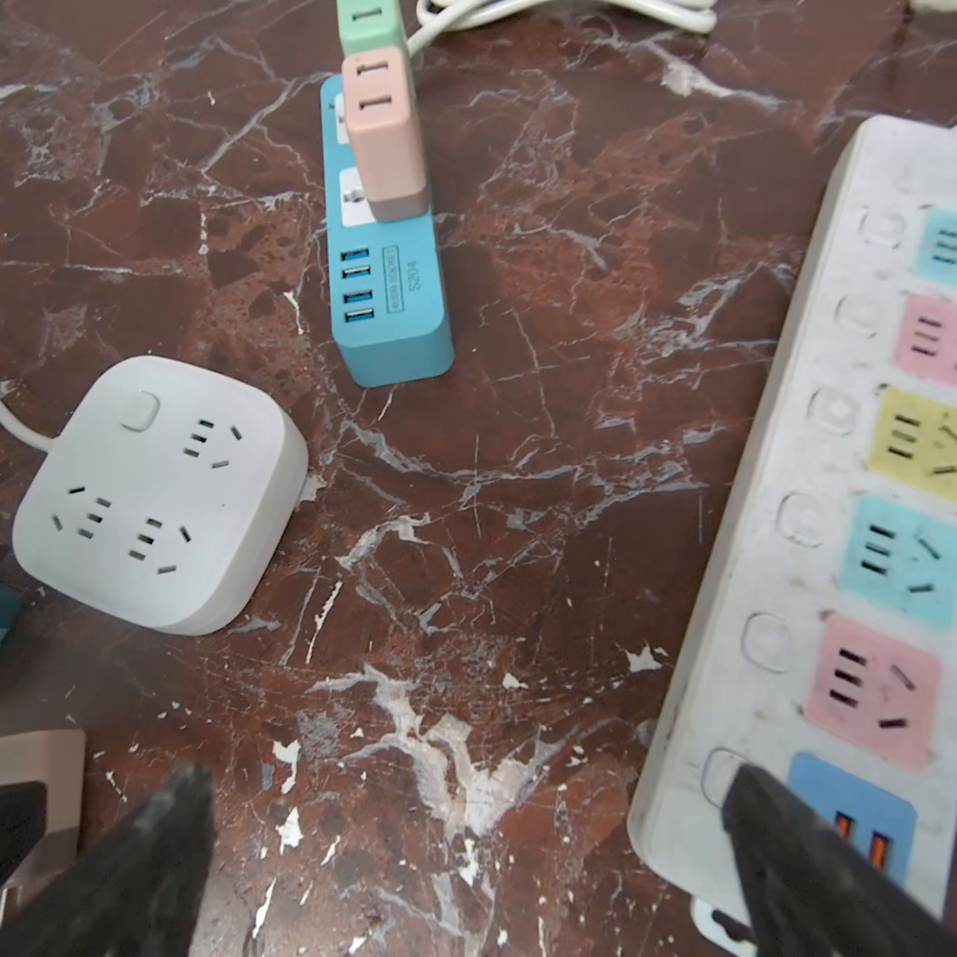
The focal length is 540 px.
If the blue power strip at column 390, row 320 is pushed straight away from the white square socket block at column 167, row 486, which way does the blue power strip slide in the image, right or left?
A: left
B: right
B
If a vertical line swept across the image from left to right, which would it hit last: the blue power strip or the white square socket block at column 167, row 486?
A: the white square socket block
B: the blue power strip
B
